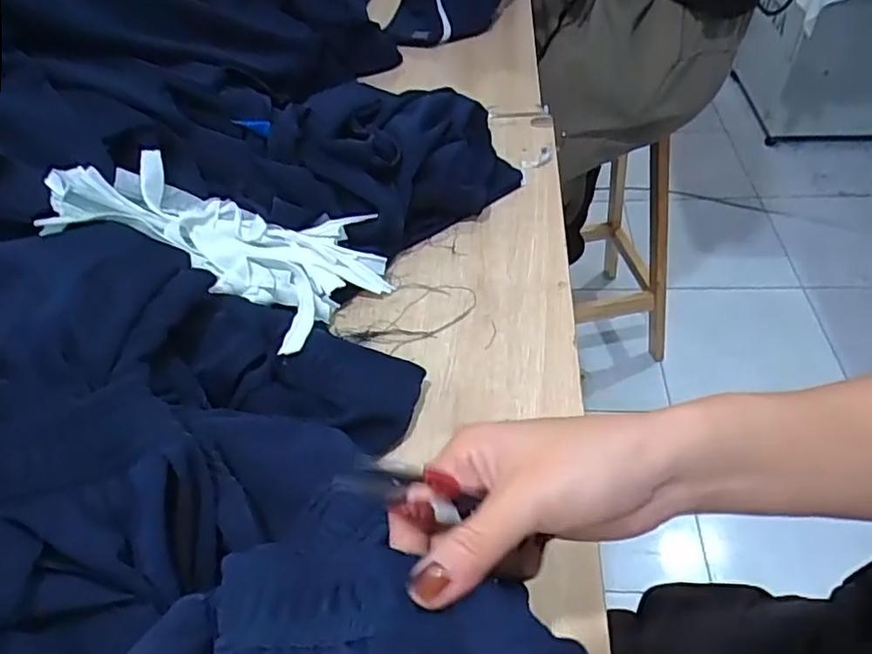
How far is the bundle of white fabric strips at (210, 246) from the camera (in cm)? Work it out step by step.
Opposite edges: (44, 183), (393, 287)
Physical size ≈ 30.5 cm
Size in the image = √((393 − 44)² + (287 − 183)²) = 364 px
Focal length ≈ 630 px
Depth = focal length × physical size ÷ size in the image = 630 × 30.5 ÷ 364 = 52.8 cm
